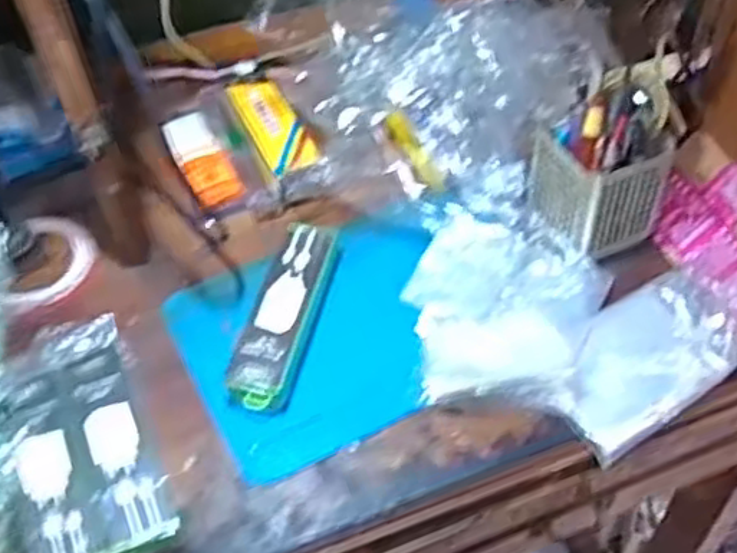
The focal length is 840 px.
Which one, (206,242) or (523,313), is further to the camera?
(206,242)

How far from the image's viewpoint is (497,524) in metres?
0.613

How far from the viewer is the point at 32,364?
2.027 ft

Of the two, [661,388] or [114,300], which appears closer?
[661,388]

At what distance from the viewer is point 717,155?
2.239ft

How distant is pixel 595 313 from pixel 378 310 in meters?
0.170

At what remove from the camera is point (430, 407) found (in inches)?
23.81

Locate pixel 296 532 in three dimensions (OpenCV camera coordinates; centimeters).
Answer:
(-4.8, 17.1, 56.4)

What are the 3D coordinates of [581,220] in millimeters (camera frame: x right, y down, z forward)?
(170, -45, 665)

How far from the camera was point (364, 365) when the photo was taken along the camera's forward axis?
642mm

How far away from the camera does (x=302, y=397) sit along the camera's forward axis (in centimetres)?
62.4

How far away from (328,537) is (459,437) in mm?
113

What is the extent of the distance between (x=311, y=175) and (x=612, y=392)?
29.6cm

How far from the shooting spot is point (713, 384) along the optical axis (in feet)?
1.996

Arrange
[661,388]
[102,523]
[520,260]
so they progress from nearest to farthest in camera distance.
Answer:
[102,523], [661,388], [520,260]

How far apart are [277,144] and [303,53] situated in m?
0.117

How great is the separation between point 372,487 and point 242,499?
0.089m

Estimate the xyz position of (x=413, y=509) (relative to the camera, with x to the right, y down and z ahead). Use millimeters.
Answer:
(31, 161, 579)

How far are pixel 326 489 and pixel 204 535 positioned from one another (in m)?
0.086

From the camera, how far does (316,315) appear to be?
66.4 centimetres

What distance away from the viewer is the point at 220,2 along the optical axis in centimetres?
94.6

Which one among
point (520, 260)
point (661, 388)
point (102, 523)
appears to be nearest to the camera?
point (102, 523)
